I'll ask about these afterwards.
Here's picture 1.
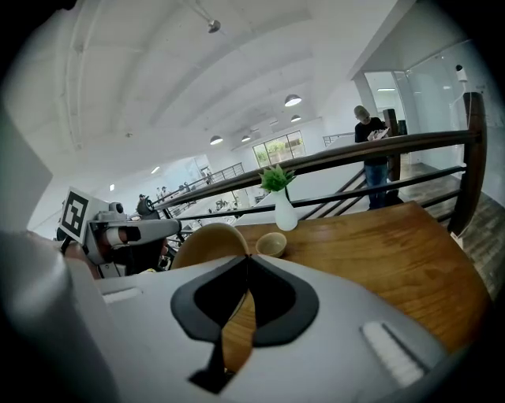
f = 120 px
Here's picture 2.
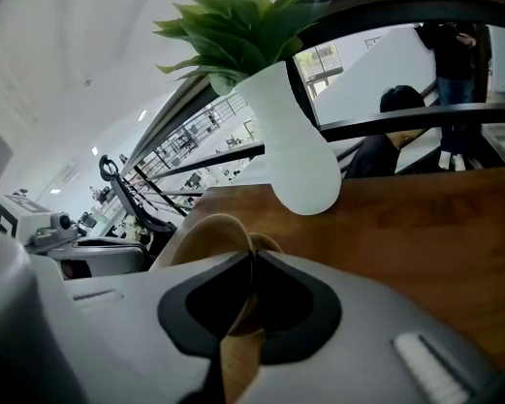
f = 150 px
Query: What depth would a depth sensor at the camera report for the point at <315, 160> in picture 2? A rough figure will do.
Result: roughly 15 cm
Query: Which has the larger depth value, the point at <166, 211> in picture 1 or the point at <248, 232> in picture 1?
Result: the point at <166, 211> in picture 1
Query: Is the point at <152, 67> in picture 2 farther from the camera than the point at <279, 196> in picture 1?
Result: yes
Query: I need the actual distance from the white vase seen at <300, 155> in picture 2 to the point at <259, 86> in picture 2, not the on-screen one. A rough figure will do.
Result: roughly 8 cm
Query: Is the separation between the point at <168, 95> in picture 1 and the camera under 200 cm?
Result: no
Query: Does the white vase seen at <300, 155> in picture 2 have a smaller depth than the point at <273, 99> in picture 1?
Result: yes
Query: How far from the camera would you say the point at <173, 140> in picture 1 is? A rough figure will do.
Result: roughly 427 cm
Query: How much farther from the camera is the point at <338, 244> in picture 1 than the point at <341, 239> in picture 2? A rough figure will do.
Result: 19 cm
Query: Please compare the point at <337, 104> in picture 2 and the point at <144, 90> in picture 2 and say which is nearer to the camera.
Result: the point at <337, 104> in picture 2
